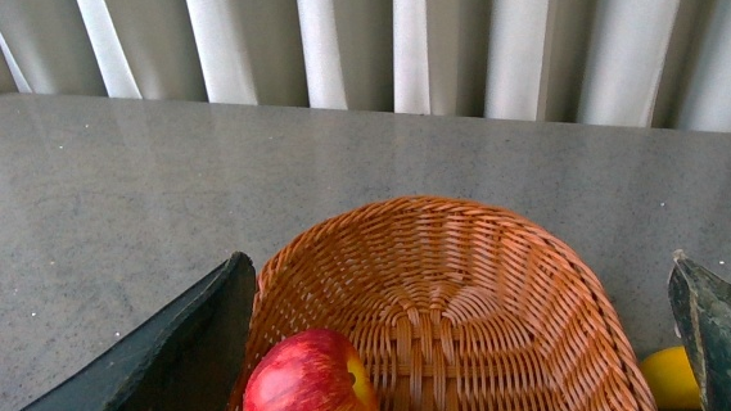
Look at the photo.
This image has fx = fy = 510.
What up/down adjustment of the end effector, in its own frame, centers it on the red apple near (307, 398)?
Move the gripper 15.3 centimetres down.

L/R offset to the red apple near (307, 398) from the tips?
Looks like 5.9 centimetres to the left.

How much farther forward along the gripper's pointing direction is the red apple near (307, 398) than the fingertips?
Around 8.0 centimetres forward.

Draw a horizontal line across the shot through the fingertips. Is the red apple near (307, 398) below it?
Yes.

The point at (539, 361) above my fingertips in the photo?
No.

